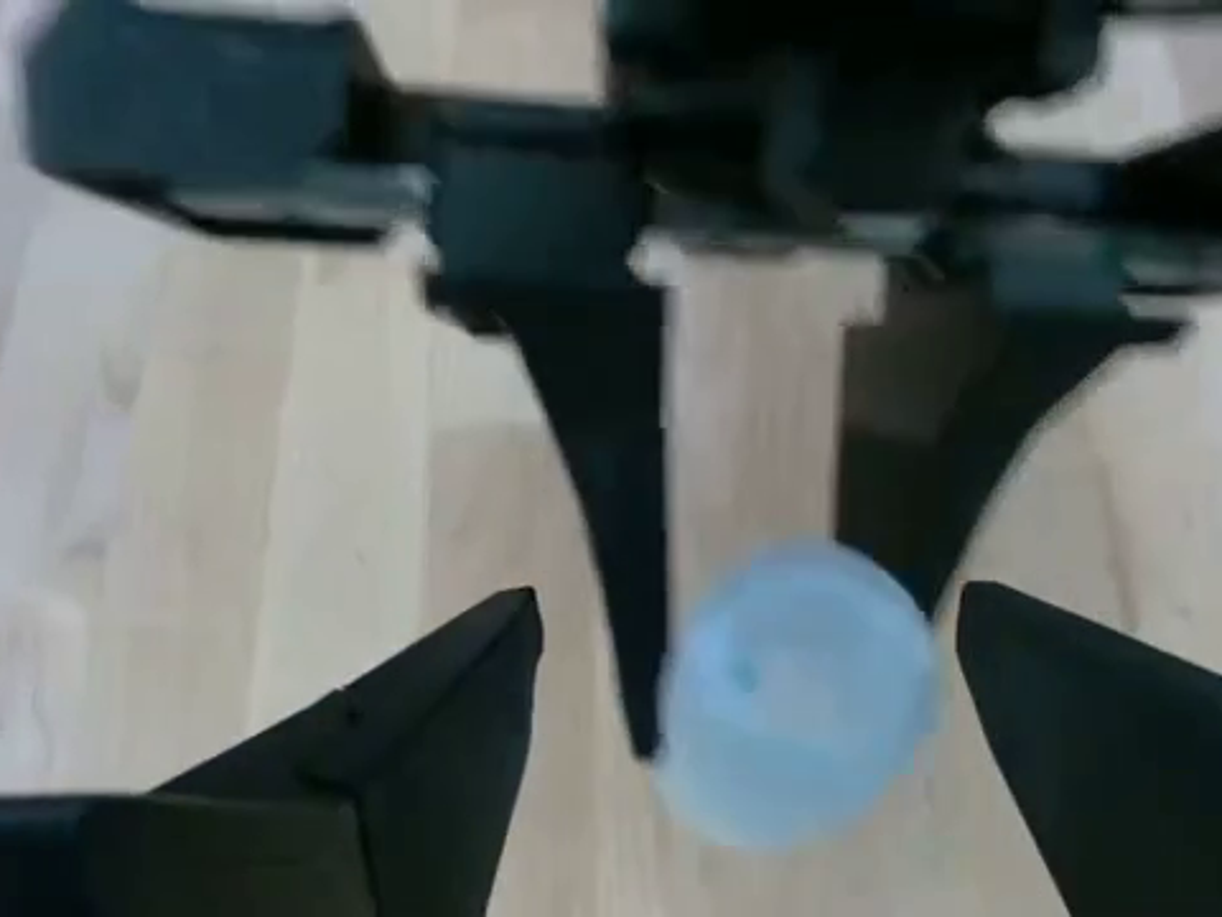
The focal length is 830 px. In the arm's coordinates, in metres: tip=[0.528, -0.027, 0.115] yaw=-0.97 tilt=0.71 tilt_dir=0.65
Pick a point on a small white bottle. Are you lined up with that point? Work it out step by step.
Small white bottle: pixel (803, 676)
Going straight down, the gripper lands at: (752, 610)
Offset right in the image: about 0.005 m
Offset up in the image: about -0.009 m
Image right, in the arm's axes = (cos(yaw), sin(yaw)) = (cos(-0.97), sin(-0.97)) = (0.565, -0.825)
Image up, in the arm's axes = (-sin(yaw), cos(yaw)) = (0.825, 0.565)
Move = offset right * image right + offset up * image up = 0.005 * (0.565, -0.825) + (-0.009) * (0.825, 0.565) = (-0.005, -0.009) m
Target = tip + move = (0.528, -0.027) + (-0.005, -0.009) = (0.523, -0.036) m
Distance to move = sqrt((-0.005)^2 + (-0.009)^2) = 0.010 m
Lined up (within 0.02 m)? 0.010 < 0.02, so yes
